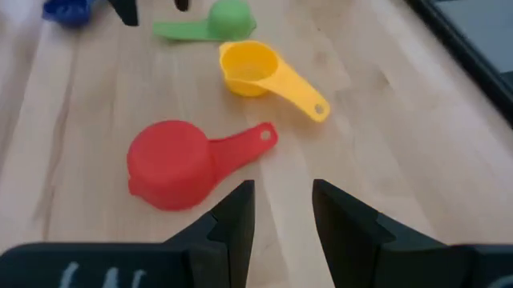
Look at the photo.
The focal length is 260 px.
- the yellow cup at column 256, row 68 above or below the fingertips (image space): above
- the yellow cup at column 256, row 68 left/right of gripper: left
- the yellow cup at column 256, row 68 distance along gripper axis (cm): 21.9
